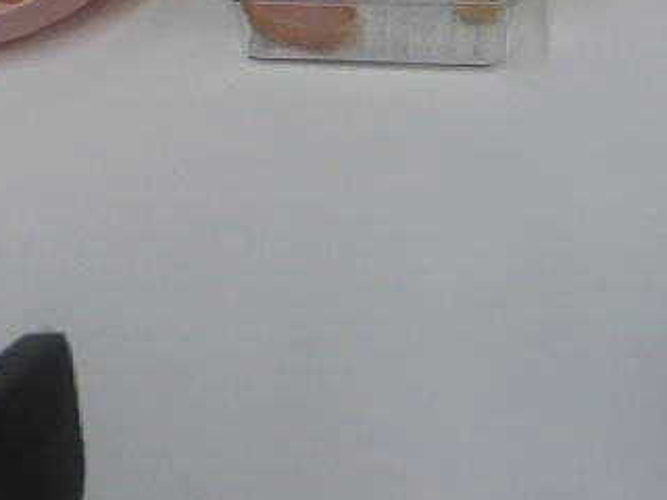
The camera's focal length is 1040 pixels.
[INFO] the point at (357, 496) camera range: 14.3 inches
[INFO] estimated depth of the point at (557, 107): 17.8 inches
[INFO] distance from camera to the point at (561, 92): 18.0 inches
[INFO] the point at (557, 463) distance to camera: 14.3 inches
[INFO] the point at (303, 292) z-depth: 16.1 inches
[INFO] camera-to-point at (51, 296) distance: 16.4 inches
